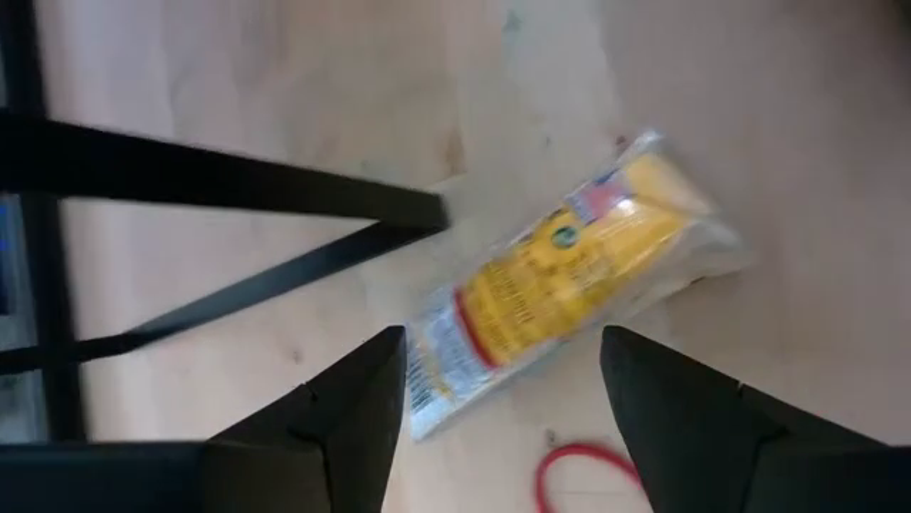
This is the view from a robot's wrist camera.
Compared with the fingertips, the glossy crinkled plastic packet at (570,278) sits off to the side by 0.6 inches to the right.
